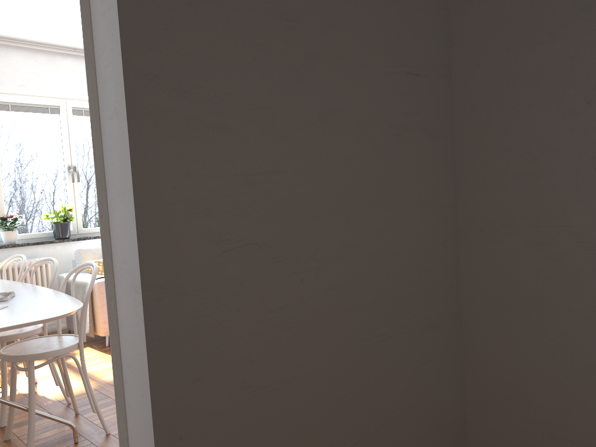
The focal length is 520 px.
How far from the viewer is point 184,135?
952 millimetres

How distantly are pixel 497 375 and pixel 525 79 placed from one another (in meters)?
0.90

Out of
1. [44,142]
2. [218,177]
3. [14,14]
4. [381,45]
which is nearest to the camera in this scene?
[218,177]

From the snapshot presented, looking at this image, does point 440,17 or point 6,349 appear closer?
point 440,17

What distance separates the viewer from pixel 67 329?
5.35m

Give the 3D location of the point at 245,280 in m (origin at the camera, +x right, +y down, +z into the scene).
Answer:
(-0.11, 0.10, 1.05)

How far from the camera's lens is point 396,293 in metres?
1.43

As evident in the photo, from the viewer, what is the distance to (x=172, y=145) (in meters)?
0.94

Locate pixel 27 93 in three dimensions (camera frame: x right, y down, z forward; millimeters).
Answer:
(-2771, -1420, 5289)

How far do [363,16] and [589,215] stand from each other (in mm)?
802

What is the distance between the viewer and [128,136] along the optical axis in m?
0.88

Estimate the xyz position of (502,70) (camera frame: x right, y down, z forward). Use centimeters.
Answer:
(60, -48, 152)

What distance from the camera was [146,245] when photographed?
900 mm

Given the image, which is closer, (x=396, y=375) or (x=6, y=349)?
(x=396, y=375)

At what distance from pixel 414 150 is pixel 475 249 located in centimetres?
40

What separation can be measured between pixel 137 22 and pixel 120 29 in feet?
0.12

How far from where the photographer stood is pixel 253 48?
1.07 m

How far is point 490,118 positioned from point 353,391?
903 mm

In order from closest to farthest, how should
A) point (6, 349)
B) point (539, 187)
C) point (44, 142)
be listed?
point (539, 187) < point (6, 349) < point (44, 142)

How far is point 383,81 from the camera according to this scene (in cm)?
138

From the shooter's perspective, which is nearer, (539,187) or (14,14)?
(539,187)

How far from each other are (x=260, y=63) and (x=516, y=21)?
847 millimetres

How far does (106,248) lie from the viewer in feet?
3.16
